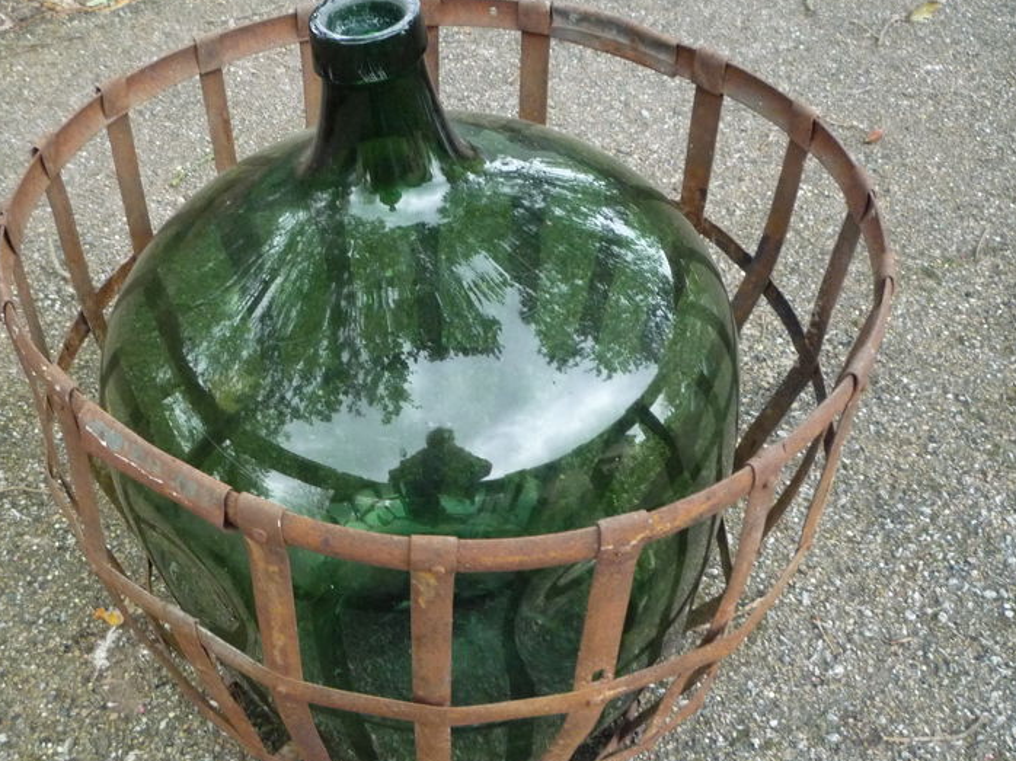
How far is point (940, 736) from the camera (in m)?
1.085
